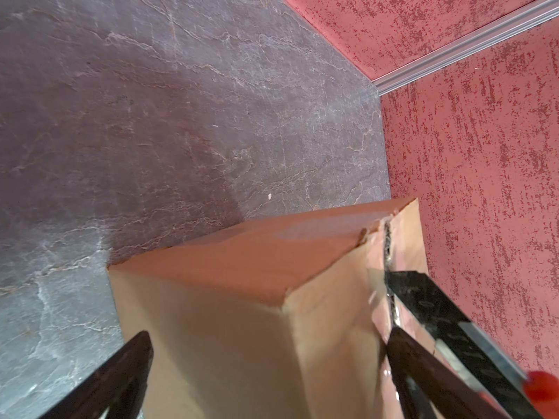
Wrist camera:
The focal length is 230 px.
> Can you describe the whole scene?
A brown cardboard box sits on a grey, marble-patterned surface beside textured pinkish-red walls. Dark gripper fingers show at the bottom edge, and a tool with a dark blade and a red part touches the taped side of the box. A shadow falls across the grey surface to the left of the box.
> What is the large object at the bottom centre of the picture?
A cardboard box
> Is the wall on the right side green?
No, it's a pinkish red.
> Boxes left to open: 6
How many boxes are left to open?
6 boxes
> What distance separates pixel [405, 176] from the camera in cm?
65.7
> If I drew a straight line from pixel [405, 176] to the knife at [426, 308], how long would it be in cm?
63.3
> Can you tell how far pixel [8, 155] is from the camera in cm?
13.0
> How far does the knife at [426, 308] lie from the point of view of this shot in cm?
10.2
